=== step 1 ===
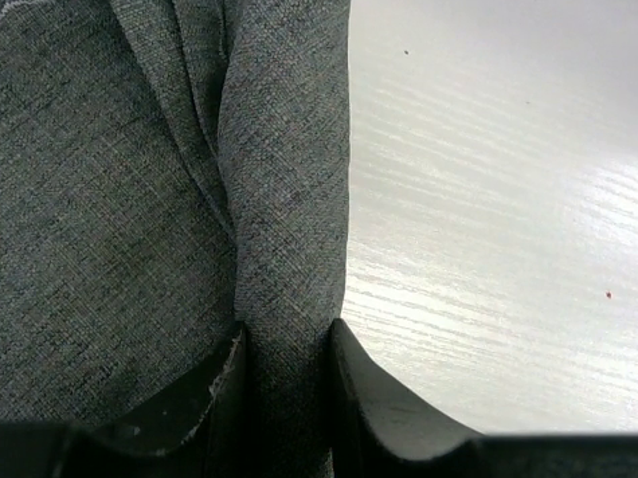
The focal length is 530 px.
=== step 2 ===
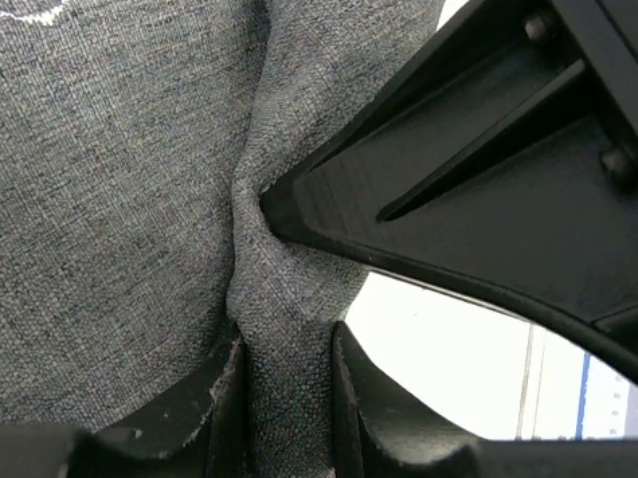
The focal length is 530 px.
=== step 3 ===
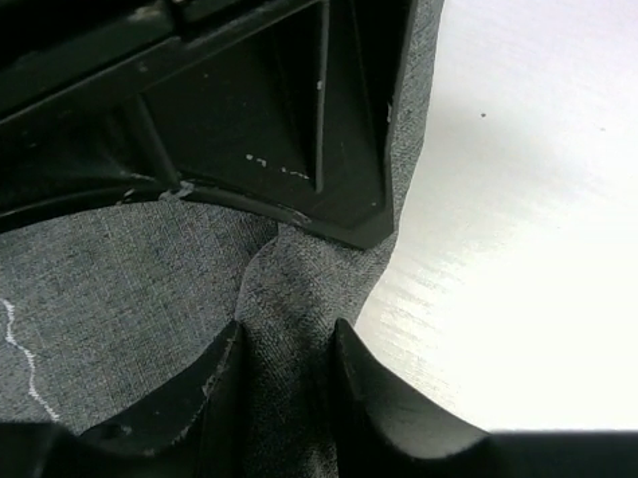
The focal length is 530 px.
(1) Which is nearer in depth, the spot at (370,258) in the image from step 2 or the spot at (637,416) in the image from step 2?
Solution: the spot at (370,258) in the image from step 2
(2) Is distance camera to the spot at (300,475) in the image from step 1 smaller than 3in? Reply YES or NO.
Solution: NO
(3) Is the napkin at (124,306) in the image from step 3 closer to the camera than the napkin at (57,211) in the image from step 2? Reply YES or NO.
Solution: NO
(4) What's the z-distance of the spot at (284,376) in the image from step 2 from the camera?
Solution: 5.1in
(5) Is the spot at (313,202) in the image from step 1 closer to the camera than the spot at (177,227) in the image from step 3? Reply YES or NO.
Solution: YES
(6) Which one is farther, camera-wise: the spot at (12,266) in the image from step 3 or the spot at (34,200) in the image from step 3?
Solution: the spot at (12,266) in the image from step 3
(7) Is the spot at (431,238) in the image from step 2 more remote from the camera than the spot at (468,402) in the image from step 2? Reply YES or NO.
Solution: NO
